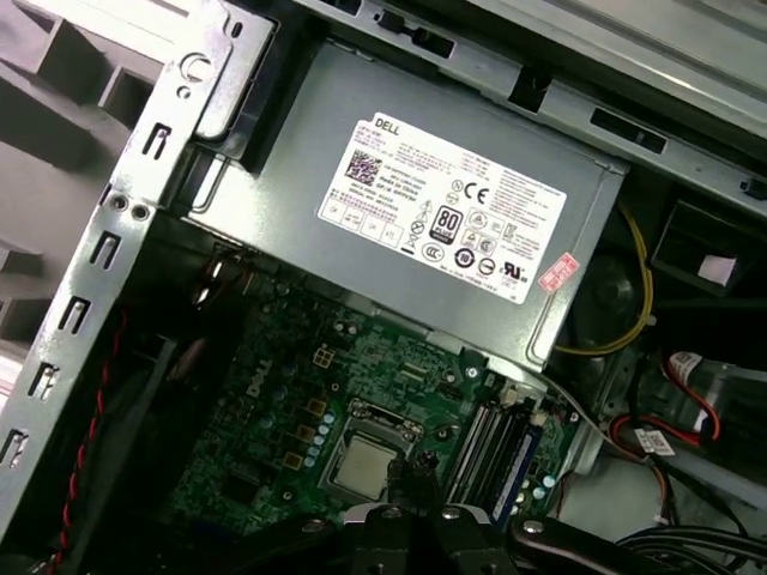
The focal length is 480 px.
Input: Is the grey power-supply box @ x=360, y=132 narrow enough for the fingers, given they open to 5 cm? Return a boolean.
Output: False
Input: Measured from the green board @ x=258, y=455, is the grey power-supply box @ x=360, y=132 up or down in the camera frame?
Output: Up.
Input: To get the green board @ x=258, y=455 to the horizontal middle of the wrist-camera image, which way does it need to be moved sideways?
Output: Right.
Input: If the robot picked up the green board @ x=258, y=455 and set it down at the grey power-supply box @ x=360, y=132, would the object move farther from the camera or closer to the camera?
Output: Closer.
